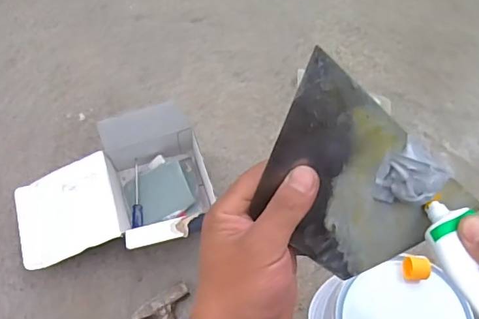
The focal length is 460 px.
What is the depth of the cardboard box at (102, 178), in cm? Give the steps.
Endpoints: (14, 206), (204, 163)
Physical size ≈ 27.6 cm
Size in the image = √((204 - 14)² + (206 - 163)²) = 195 px
Distance from the camera = focal length · physical size / size in the image = 460 · 27.6 / 195 = 65.1 cm
